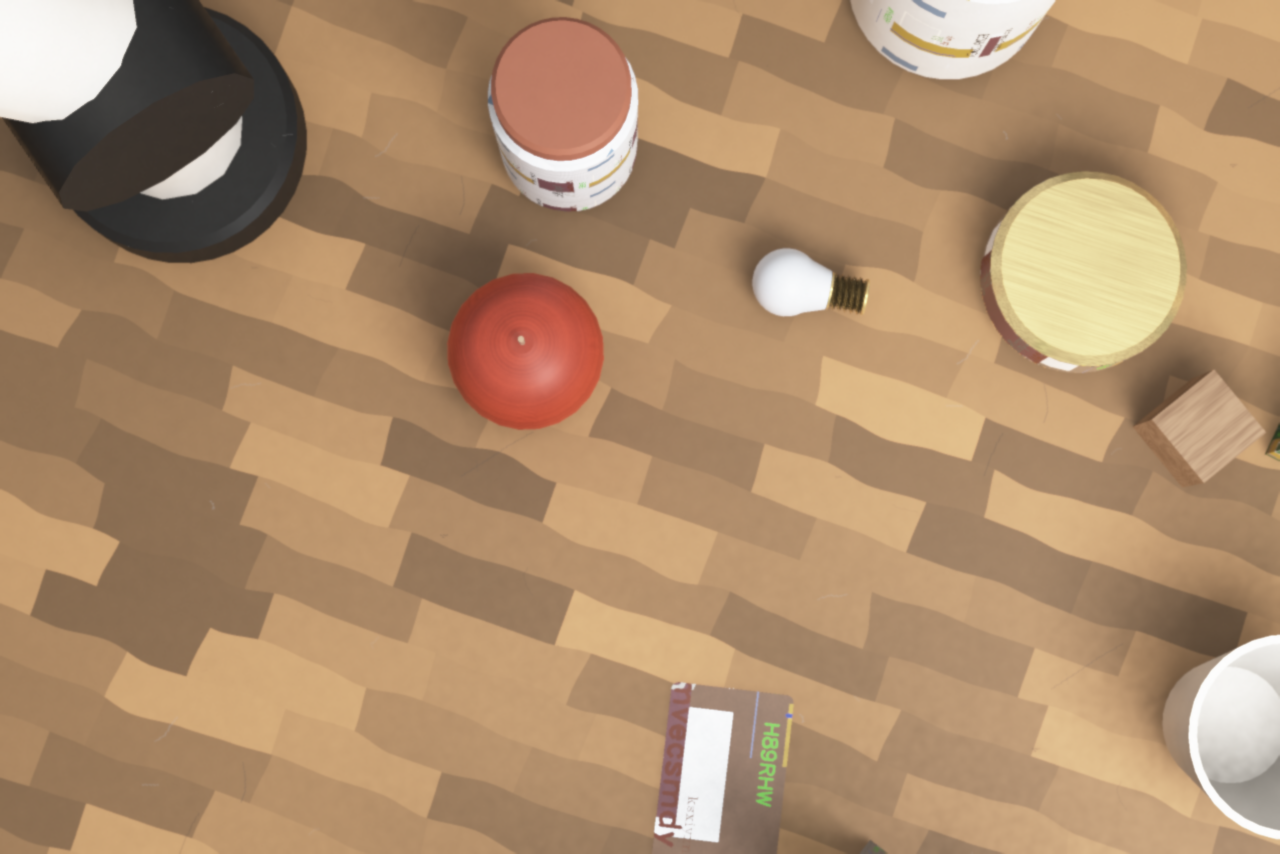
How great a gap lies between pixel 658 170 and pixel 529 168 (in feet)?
0.320

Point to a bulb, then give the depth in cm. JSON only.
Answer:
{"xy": [805, 285], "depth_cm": 88.8}

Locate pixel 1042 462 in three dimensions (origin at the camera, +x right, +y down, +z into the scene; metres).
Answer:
(0.179, 0.016, 0.909)

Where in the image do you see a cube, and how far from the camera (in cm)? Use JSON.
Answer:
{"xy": [1199, 429], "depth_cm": 87.5}

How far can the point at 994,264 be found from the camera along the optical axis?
884 millimetres

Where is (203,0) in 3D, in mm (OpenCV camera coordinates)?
(-197, -193, 925)

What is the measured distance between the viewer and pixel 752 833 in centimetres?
89.3

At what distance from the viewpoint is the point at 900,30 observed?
87.4 cm

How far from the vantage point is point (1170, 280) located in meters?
0.881

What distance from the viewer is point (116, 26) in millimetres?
707

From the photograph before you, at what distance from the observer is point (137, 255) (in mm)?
915

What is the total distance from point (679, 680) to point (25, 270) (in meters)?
0.344

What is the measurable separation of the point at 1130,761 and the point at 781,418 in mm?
214

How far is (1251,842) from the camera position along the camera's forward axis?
0.894 m

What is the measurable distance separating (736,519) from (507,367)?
0.130m

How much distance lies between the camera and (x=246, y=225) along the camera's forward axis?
2.903 ft

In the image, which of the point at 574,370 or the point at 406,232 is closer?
the point at 574,370
